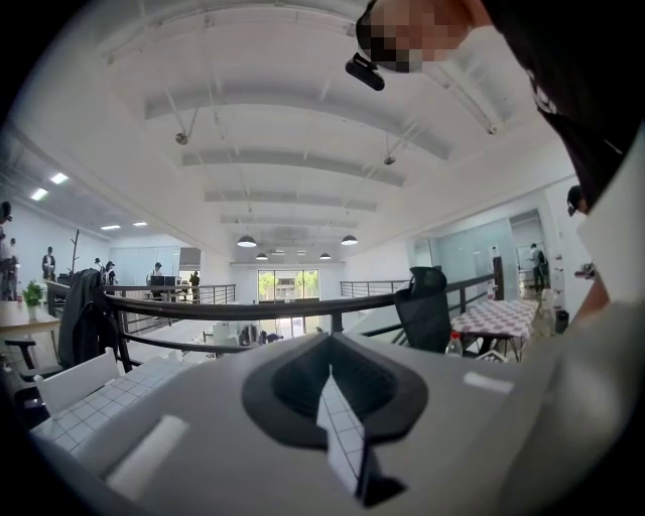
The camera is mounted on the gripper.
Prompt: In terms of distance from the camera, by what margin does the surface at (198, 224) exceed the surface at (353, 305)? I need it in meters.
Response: 2.40 m

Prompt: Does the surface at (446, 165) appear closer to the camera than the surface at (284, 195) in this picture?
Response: yep

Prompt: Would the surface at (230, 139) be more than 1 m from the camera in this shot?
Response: yep

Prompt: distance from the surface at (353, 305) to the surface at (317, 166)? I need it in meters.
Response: 3.08 m

